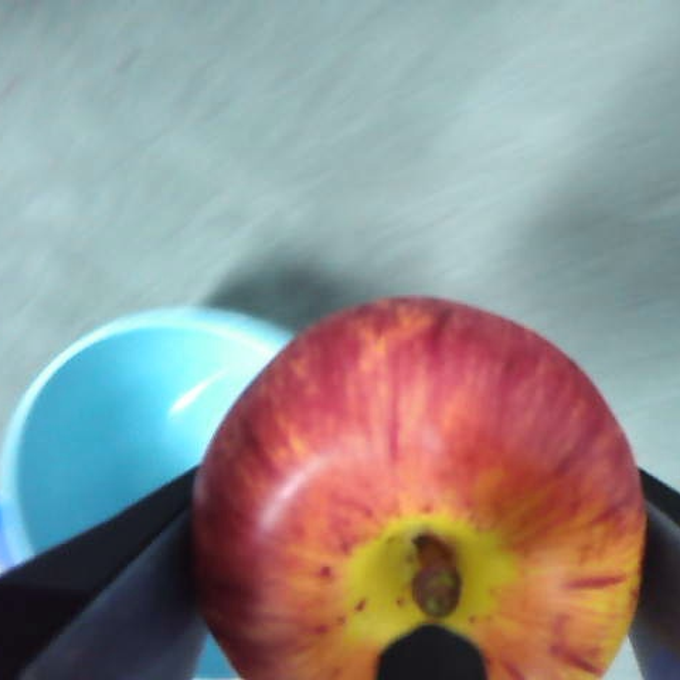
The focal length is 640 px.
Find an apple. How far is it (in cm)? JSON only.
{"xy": [421, 468], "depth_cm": 8.0}
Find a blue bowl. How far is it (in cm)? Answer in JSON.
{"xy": [119, 417], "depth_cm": 23.4}
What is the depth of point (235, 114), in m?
0.232
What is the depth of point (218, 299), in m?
0.243
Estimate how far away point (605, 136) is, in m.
0.223
